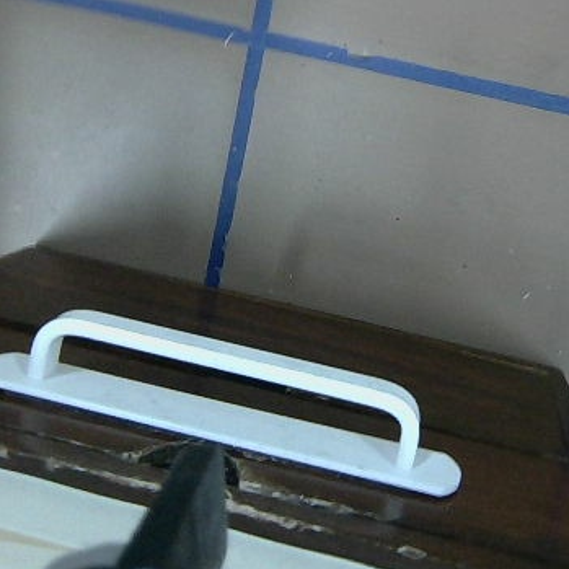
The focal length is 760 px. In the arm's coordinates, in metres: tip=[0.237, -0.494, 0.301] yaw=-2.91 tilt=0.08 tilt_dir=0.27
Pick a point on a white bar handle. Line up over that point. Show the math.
White bar handle: at (336, 383)
Going straight down, the gripper lands at: (454, 218)
Offset right in the picture ≈ -0.049 m
Offset up in the picture ≈ -0.043 m
Picture right, in the arm's axes = (cos(yaw), sin(yaw)) = (cos(-2.91), sin(-2.91)) = (-0.973, -0.230)
Picture up, in the arm's axes = (-sin(yaw), cos(yaw)) = (0.230, -0.973)
Move = offset right × picture right + offset up × picture up = -0.049 × (-0.973, -0.230) + (-0.043) × (0.230, -0.973) = (0.038, 0.053) m
New position = tip + move = (0.237, -0.494) + (0.038, 0.053) = (0.275, -0.441) m
Distance to move = √(0.038² + 0.053²) = 0.065 m
Lined up before moving (within 0.02 m)? 0.065 ≥ 0.02, so no
